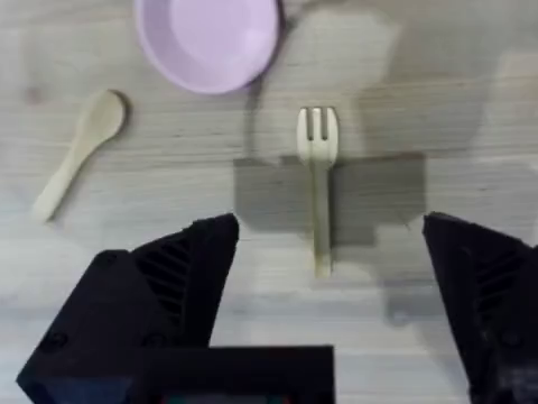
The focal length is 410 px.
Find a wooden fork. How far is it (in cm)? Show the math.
Position in the image: (317, 178)
Edges: (317, 107), (317, 276)
Span in pixels = 276 - 107 = 169 px
True span ~ 11.4 cm
Distance from the camera = focal length * true span / span in pixels = 410 * 11.4 / 169 = 27.7 cm
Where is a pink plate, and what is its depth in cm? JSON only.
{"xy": [207, 40], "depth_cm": 23.3}
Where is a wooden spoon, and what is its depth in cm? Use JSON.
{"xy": [76, 152], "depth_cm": 26.3}
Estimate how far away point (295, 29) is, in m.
0.232
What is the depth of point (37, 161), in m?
0.272
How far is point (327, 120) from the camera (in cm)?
24.6
